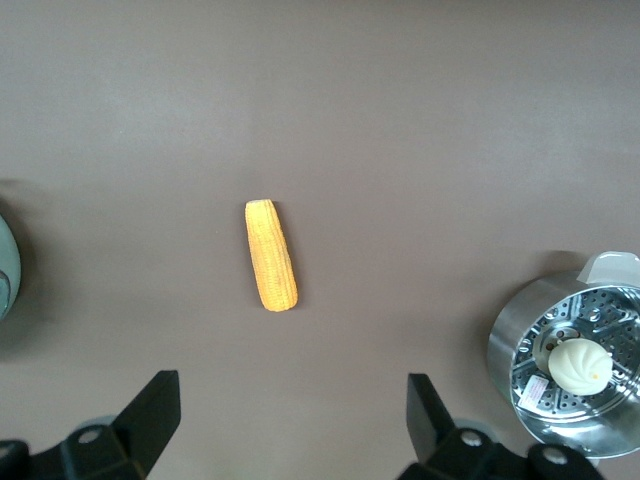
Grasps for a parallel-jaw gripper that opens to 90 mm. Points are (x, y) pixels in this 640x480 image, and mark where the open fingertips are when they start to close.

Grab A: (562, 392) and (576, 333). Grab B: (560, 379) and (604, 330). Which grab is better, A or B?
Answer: A

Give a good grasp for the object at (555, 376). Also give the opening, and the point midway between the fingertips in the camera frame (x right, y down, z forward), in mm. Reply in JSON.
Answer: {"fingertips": [[554, 386], [599, 339]], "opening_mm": 90, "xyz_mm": [357, 172, 539]}

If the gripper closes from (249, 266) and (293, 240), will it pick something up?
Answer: Yes

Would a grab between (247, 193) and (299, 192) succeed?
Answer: No

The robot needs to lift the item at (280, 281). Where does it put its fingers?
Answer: [[247, 258], [296, 249]]

